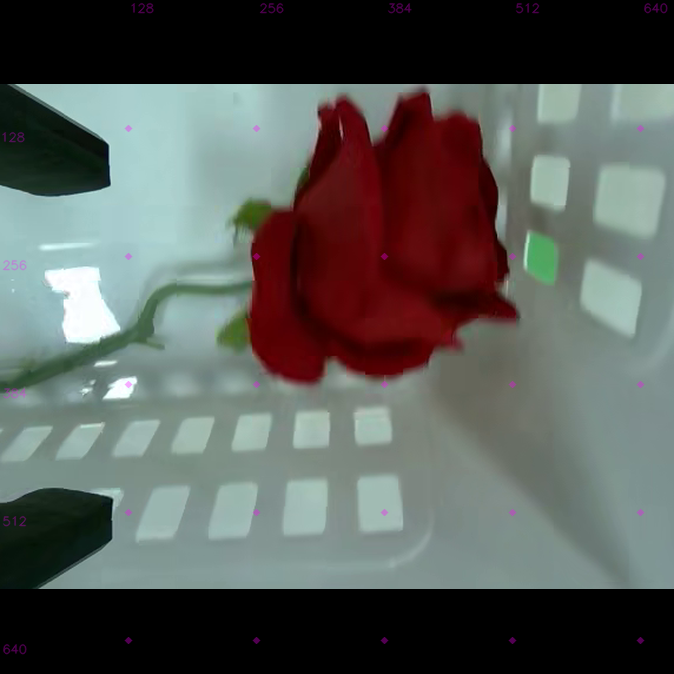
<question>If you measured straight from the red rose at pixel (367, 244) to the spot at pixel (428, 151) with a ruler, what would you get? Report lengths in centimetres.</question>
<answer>2.8 cm.</answer>
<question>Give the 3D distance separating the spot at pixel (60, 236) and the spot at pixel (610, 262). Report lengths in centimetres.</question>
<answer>18.8 cm.</answer>
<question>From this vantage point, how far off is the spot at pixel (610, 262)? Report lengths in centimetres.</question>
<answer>11.6 cm.</answer>
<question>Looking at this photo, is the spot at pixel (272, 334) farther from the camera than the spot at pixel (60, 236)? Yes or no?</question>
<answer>No.</answer>
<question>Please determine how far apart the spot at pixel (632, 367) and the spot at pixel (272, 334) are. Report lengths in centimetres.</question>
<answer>9.0 cm.</answer>
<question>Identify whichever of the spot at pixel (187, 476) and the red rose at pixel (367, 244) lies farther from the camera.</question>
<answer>The spot at pixel (187, 476).</answer>
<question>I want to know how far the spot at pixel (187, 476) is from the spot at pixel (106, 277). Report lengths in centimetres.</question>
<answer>8.6 cm.</answer>
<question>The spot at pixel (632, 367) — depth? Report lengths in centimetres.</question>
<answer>11.2 cm.</answer>
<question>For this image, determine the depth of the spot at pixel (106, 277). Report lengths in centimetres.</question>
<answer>18.4 cm.</answer>
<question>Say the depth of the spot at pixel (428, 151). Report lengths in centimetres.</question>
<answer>11.4 cm.</answer>
